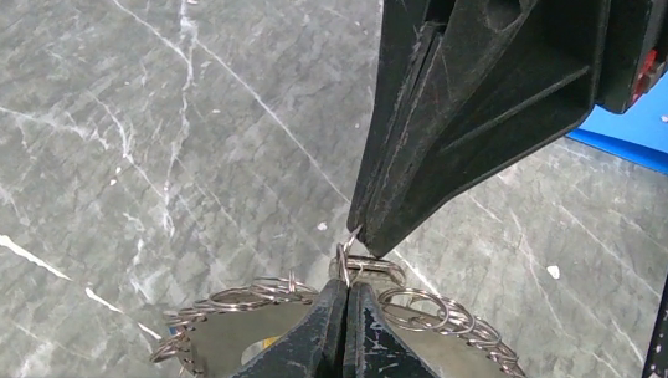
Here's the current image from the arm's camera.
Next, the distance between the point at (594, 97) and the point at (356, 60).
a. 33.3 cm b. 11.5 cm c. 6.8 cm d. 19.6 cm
a

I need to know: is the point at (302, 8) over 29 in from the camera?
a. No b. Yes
a

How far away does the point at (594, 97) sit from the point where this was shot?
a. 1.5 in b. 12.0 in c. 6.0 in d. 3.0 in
c

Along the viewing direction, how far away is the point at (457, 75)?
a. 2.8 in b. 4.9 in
b

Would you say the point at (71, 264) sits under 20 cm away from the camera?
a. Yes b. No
b

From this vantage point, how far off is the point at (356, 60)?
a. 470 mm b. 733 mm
a

